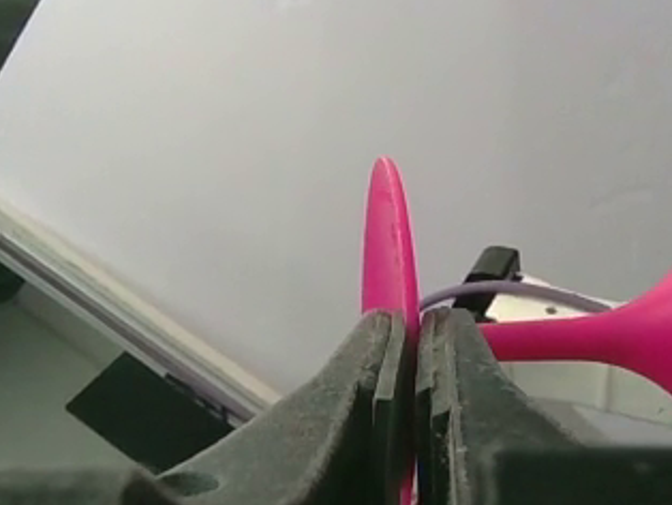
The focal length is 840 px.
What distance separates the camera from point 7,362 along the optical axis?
406.7 cm

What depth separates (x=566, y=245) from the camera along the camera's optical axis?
82.8 centimetres

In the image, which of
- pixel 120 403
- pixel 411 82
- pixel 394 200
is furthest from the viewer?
pixel 120 403

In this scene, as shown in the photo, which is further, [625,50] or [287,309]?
[287,309]

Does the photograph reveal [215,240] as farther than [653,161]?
Yes

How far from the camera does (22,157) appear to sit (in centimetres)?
95.9

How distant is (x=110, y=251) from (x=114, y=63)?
0.202 metres

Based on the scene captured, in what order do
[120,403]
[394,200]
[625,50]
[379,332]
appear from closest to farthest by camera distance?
[379,332] < [394,200] < [625,50] < [120,403]

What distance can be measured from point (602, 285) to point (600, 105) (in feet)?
0.593

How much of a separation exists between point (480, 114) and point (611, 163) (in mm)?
138

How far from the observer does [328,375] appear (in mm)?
109

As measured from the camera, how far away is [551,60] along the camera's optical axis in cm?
79.5

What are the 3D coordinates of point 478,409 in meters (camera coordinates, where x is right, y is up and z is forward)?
(0.016, -0.017, 0.093)

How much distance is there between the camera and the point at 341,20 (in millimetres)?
840

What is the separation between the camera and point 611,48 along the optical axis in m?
0.777

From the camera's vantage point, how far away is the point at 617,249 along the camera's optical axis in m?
0.815

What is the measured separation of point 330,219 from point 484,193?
0.163 m

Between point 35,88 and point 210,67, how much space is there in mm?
197

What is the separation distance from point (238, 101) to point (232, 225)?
13.1 cm

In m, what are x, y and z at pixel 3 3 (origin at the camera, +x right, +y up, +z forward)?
(-1.115, 0.847, 3.005)

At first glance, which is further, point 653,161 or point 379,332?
point 653,161

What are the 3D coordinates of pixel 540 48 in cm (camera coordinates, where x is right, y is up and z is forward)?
(19.8, 19.9, 79.5)

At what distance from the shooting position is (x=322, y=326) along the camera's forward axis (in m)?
0.915
